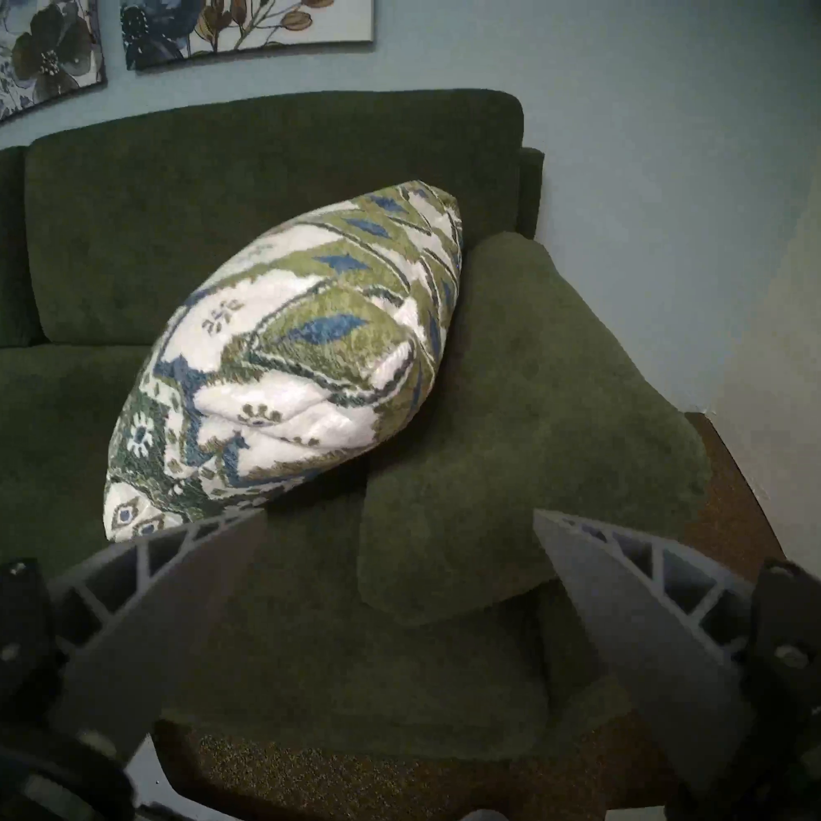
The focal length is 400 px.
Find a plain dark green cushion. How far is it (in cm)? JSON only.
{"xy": [540, 414], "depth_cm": 28.3}
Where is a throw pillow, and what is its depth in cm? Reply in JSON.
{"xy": [305, 351], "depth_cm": 23.7}
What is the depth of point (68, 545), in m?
0.422
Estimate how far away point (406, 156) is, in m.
0.608
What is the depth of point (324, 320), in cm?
23.9
